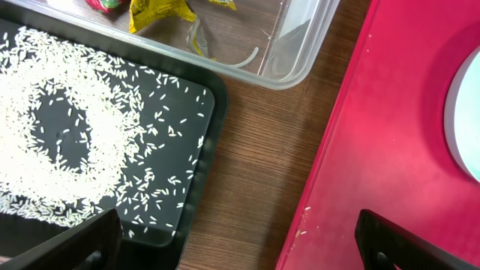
Question: Sideways distance, fingertips to the red tray @ (385, 169)? Give it in metres.
Answer: I need to move sideways to line up with the red tray @ (385, 169), and the move is 0.157 m to the right.

Question: In the approach direction, what's the distance between the fingertips and the red tray @ (385, 169)? Give it in metres.
Answer: Ignoring sideways offset, the red tray @ (385, 169) is ahead of the fingertips along the gripper's pointing direction by 0.148 m.

